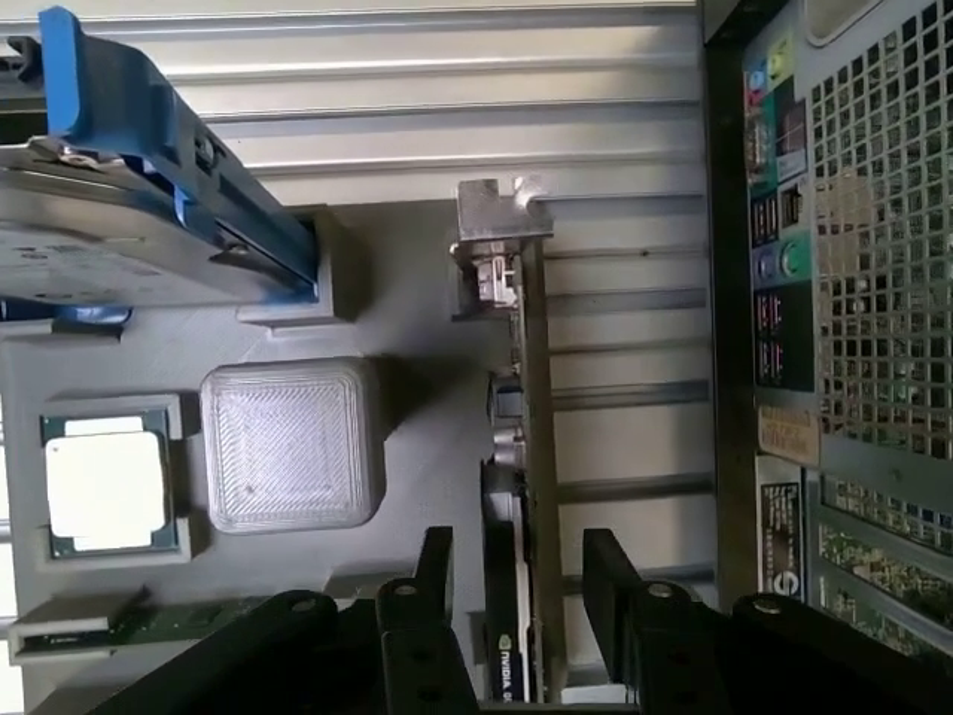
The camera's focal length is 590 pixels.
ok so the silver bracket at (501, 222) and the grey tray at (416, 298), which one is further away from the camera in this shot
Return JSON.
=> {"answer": "grey tray"}
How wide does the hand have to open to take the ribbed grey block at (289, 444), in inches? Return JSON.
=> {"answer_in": 1.1}
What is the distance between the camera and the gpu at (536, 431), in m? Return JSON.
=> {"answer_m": 0.163}
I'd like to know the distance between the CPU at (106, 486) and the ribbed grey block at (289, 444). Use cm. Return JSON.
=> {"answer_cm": 16.4}
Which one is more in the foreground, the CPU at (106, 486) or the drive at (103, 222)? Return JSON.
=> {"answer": "drive"}
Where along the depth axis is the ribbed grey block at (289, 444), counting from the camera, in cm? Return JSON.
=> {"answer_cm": 9.5}
